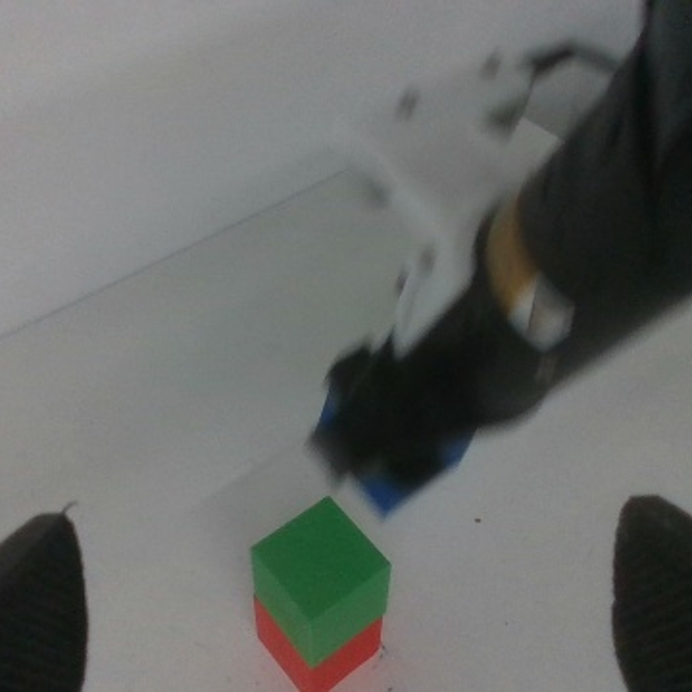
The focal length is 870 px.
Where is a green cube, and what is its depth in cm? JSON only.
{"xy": [318, 564], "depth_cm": 43.0}
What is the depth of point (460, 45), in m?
0.839
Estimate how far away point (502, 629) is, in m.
0.511
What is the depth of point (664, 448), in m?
0.594
